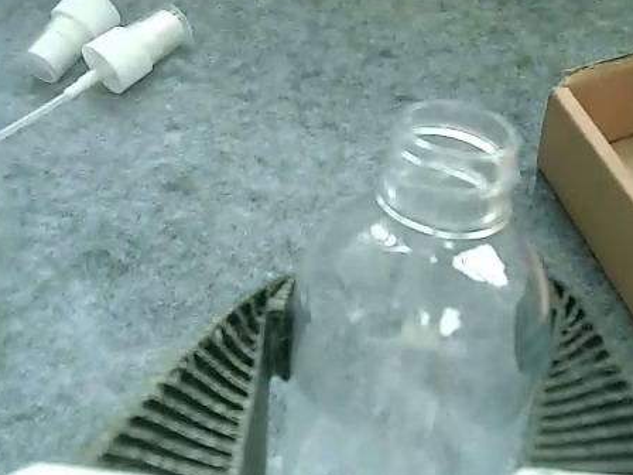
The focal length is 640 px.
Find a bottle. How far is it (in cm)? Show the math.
Position in the image: (421, 335)
Edge pixels: (296, 295), (549, 321)
Size in the image = √((549 - 296)² + (321 - 295)²) = 254 px
Physical size ≈ 4.6 cm
Depth = focal length · physical size / size in the image = 640 · 4.6 / 254 = 11.6 cm
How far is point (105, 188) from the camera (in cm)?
23.7
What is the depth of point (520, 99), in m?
0.259
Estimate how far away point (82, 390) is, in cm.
19.1
